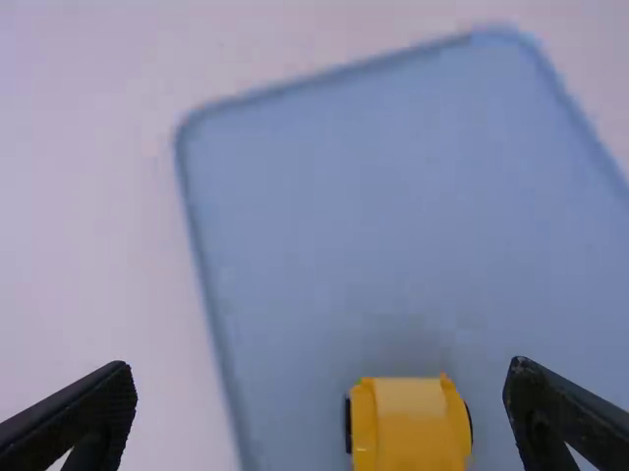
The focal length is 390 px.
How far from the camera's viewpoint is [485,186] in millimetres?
251

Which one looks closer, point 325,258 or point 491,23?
point 325,258

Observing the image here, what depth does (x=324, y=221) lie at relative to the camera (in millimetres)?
250

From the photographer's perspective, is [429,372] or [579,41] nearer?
[429,372]

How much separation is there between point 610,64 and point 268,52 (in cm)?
25.3

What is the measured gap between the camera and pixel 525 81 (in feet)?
0.90

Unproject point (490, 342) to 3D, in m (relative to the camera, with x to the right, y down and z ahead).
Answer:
(0.101, 0.059, 0.220)

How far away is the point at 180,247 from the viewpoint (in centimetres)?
25.2

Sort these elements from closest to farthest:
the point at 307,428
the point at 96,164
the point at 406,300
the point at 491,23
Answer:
the point at 307,428
the point at 406,300
the point at 96,164
the point at 491,23

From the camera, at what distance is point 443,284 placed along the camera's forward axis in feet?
0.76

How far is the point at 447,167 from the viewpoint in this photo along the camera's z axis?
257 mm

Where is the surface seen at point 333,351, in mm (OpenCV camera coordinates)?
(10, 65, 223)

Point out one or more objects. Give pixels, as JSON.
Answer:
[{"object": "yellow car", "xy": [413, 432]}]

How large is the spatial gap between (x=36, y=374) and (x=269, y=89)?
23.9 centimetres

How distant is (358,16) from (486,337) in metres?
0.26

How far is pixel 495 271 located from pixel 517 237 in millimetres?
27

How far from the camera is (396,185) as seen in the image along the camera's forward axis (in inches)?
10.05

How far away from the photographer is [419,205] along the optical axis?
0.25m
